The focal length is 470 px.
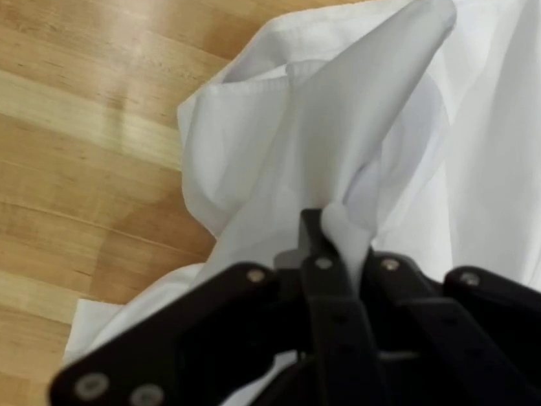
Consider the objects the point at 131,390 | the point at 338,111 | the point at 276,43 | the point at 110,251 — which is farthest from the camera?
the point at 110,251

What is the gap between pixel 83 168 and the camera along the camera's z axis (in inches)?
12.03

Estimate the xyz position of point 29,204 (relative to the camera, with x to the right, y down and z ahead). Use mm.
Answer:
(-159, 1, 307)

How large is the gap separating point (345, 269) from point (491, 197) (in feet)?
0.789

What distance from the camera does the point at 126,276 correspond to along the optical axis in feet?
1.067

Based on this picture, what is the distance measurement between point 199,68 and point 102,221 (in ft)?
0.392

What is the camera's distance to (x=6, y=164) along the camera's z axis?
300 mm

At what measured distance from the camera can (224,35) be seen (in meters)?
0.295

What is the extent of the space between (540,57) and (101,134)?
28.2 cm

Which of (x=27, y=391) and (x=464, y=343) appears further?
(x=27, y=391)

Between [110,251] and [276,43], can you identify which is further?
[110,251]

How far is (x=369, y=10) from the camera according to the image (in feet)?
0.957

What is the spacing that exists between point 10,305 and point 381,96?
0.942ft

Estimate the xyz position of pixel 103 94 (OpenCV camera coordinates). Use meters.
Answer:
(-0.106, -0.069, 0.296)

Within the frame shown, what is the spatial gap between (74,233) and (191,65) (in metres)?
0.136

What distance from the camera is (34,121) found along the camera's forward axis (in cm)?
29.5

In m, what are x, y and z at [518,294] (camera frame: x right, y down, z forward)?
(0.059, 0.022, 0.116)

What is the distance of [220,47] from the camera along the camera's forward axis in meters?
0.296

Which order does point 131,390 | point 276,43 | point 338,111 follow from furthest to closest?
point 276,43 > point 338,111 > point 131,390

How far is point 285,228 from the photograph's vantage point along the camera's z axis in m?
0.163

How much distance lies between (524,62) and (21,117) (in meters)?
0.321

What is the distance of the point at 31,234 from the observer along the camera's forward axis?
31.0 centimetres

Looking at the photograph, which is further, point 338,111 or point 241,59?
point 241,59
